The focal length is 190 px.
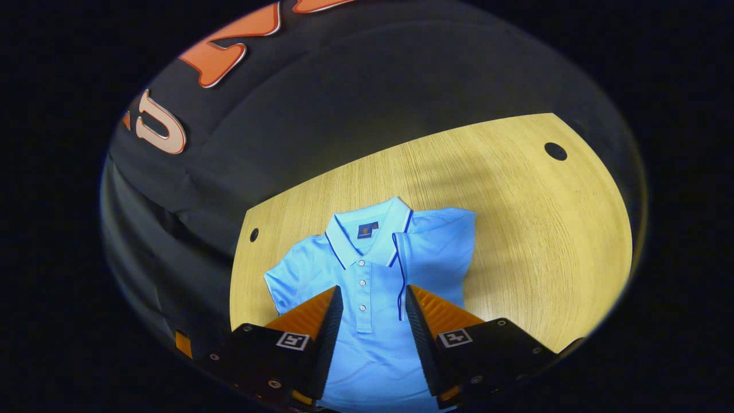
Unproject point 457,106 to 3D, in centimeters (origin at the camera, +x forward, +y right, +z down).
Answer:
(25.7, 16.4, -21.8)

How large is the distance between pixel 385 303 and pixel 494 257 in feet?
0.56

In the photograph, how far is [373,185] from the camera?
1.189ft

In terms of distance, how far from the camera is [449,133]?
0.33 meters

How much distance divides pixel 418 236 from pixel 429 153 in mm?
192

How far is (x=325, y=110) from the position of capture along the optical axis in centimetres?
26.1

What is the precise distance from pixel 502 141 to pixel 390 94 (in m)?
0.24

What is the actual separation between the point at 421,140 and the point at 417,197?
0.16 meters

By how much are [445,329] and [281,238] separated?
0.43 m

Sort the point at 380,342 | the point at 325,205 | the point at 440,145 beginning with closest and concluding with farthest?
the point at 380,342, the point at 440,145, the point at 325,205

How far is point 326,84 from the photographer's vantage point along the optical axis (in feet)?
0.68

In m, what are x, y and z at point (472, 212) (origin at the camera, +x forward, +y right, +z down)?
(0.240, 0.153, 0.002)

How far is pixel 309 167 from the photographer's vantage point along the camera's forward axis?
16.64 inches

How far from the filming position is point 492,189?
0.24m

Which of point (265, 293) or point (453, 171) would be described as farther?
point (265, 293)

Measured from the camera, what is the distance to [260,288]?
1.244 feet

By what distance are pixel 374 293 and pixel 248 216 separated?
1.853ft

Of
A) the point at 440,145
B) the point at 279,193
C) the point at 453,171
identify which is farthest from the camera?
the point at 279,193

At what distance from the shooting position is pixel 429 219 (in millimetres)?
267

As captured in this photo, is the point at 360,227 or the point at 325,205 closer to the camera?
the point at 360,227

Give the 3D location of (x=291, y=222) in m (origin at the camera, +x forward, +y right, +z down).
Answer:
(0.429, -0.191, 0.032)

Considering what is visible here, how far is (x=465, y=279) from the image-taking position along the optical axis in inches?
8.20

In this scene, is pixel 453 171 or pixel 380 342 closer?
pixel 380 342
